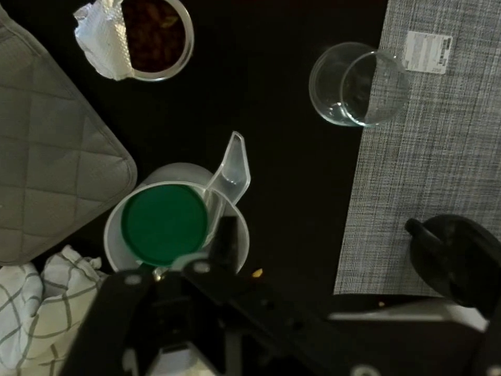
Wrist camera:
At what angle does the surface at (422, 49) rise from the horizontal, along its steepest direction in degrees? Approximately 1°.
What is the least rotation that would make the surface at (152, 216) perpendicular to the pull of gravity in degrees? Approximately 20°.
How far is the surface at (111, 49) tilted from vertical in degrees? Approximately 84°.
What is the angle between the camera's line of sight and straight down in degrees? Approximately 20°.
